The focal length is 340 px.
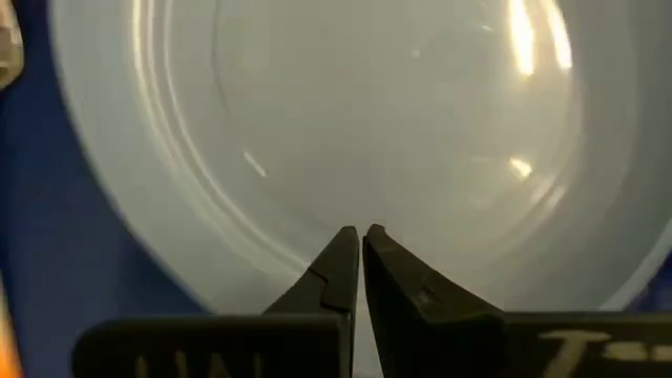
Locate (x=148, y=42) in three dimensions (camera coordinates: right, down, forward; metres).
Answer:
(-0.064, -0.051, 0.118)

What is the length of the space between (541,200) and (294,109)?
0.114m

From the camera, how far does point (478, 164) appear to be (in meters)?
0.145

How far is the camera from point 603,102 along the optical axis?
153mm

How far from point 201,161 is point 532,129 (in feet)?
0.460

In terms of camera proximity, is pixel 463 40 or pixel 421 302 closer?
pixel 421 302

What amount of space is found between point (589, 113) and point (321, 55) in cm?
12.4

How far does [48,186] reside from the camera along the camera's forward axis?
11.6 centimetres

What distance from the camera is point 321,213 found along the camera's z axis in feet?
0.436

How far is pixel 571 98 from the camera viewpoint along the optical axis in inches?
6.04

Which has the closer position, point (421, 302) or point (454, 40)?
point (421, 302)

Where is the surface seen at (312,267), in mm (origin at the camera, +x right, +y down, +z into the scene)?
(-5, 18, 77)

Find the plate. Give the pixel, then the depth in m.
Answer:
(357, 137), 0.136 m

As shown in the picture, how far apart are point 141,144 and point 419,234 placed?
11.0cm

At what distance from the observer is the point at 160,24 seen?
0.118 m

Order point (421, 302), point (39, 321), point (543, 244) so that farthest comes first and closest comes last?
1. point (543, 244)
2. point (39, 321)
3. point (421, 302)

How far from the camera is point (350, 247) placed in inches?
3.47

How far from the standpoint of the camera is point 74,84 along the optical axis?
114 mm
